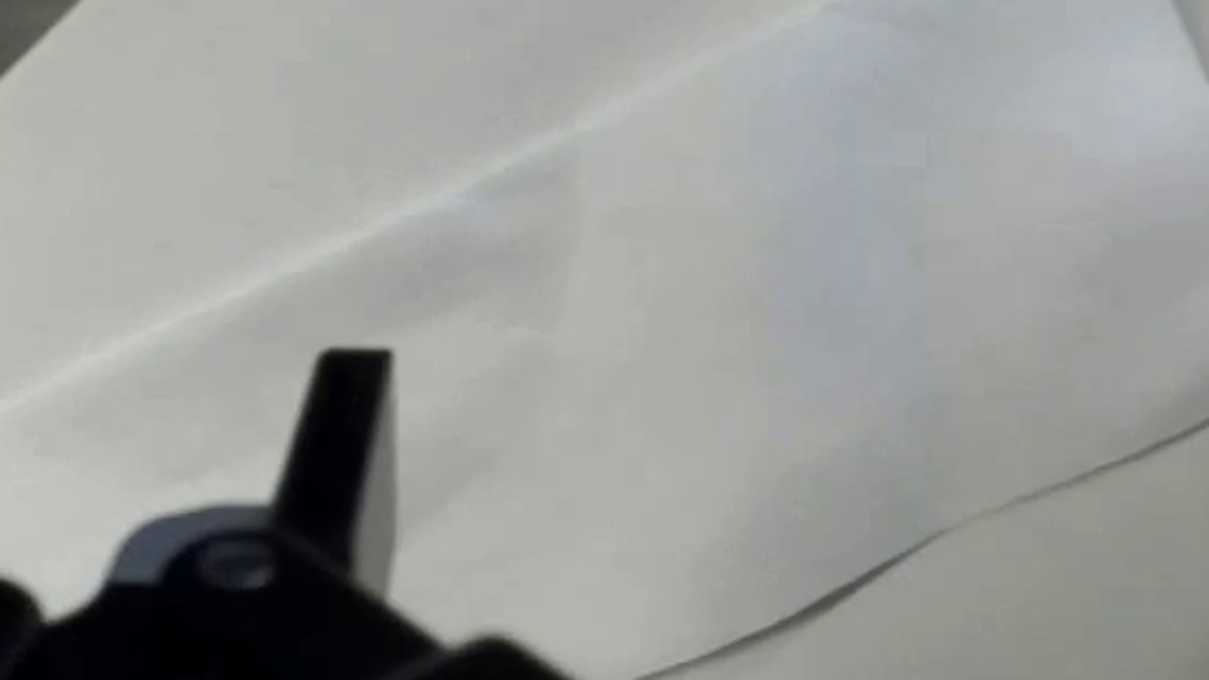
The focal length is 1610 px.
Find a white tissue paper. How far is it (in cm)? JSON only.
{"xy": [869, 281], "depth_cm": 24.4}
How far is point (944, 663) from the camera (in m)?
0.248
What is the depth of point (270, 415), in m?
0.259
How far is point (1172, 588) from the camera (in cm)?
24.3
